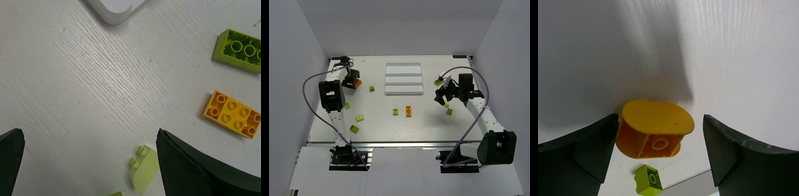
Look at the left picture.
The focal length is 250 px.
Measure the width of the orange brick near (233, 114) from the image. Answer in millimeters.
Looks like 33mm.
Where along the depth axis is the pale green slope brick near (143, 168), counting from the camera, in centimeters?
26.1cm, roughly.
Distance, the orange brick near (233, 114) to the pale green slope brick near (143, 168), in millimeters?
About 120mm, straight-line.
